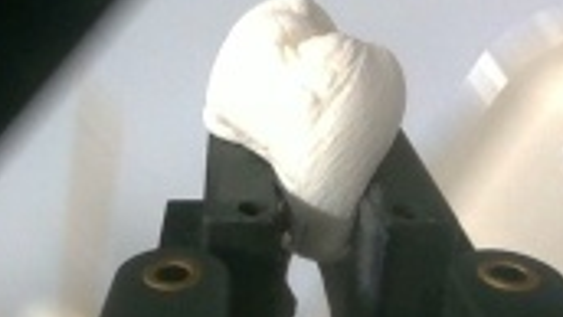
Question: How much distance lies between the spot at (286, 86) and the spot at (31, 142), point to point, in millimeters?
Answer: 415 millimeters

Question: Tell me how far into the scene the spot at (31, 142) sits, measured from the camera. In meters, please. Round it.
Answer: 0.47 meters

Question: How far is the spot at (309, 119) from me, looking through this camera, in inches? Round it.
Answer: 4 inches

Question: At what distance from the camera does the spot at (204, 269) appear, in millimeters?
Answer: 73 millimeters

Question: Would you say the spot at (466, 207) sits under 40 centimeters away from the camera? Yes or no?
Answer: yes

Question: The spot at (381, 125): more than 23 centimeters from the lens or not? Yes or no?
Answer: no

